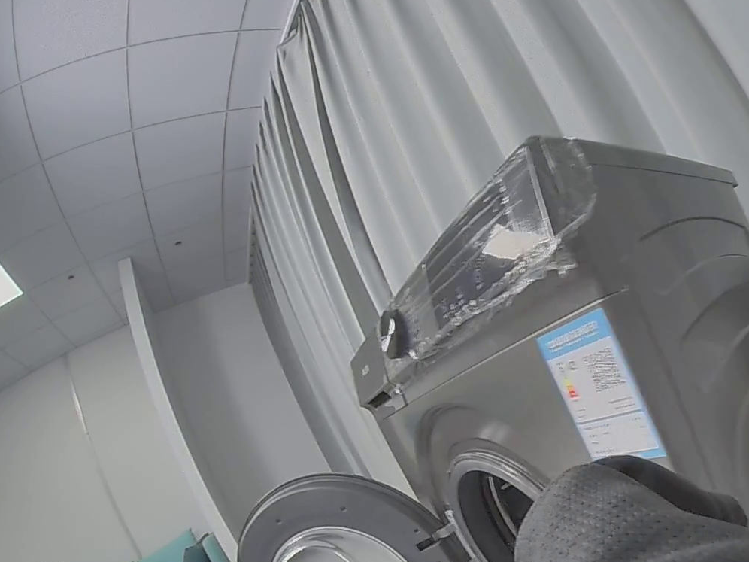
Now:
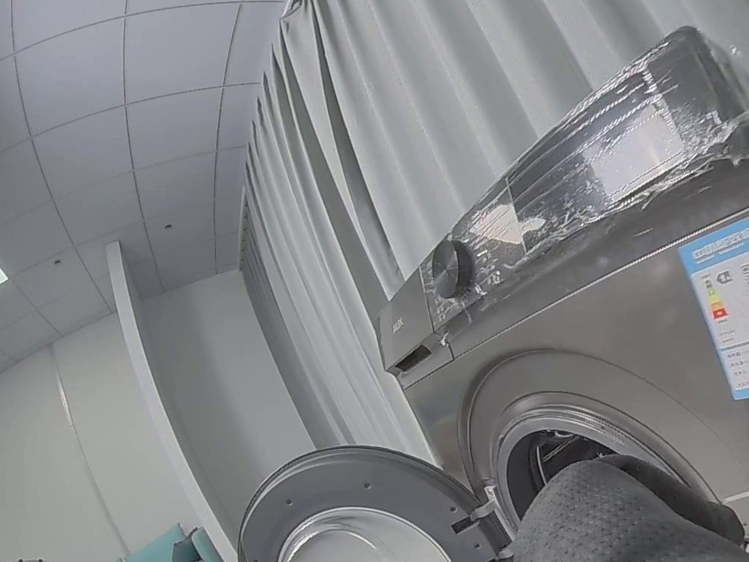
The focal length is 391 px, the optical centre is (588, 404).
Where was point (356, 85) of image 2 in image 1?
[348, 116]
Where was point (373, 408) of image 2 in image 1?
[373, 423]
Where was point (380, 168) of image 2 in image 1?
[372, 197]
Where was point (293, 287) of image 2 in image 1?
[298, 306]
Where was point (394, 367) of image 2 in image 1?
[367, 404]
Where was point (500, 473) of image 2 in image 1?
[453, 501]
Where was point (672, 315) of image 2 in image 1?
[542, 392]
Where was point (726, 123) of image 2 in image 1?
[553, 237]
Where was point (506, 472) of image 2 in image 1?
[458, 501]
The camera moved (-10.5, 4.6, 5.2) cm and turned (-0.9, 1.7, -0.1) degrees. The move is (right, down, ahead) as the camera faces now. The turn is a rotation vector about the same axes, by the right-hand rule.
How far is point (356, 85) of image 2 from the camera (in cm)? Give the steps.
Same point in image 1: (348, 116)
Lens distortion: too large to triangulate
Depth ≈ 109.5 cm
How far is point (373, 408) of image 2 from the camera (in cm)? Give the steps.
Same point in image 1: (373, 423)
Lens distortion: too large to triangulate
Depth ≈ 176.2 cm
